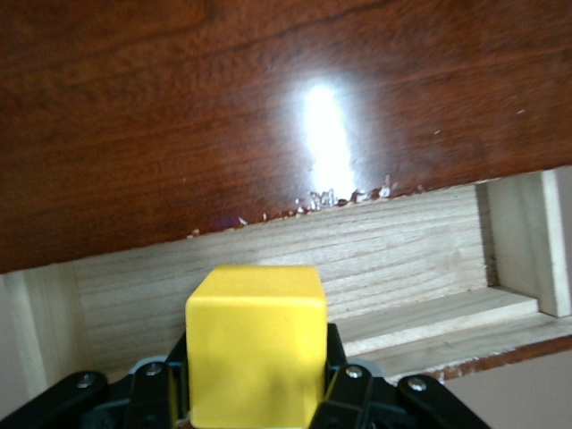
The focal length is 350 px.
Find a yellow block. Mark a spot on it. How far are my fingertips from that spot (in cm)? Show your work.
Where the fingertips would meet: pixel (265, 341), depth ≈ 16.4 cm
Yellow block: pixel (256, 319), depth ≈ 12.0 cm
Forward = object depth - fingertip depth = 12.0 - 16.4 = -4.4 cm
Right of the fingertips ≈ 0.0 cm
Down from the fingertips ≈ -2.4 cm
Total distance = √(forward² + right² + down²) = √((-4.4)² + 0.0² + (-2.4)²) = 5.0 cm
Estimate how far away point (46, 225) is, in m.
0.14
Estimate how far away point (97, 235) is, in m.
0.14
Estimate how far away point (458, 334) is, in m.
0.22
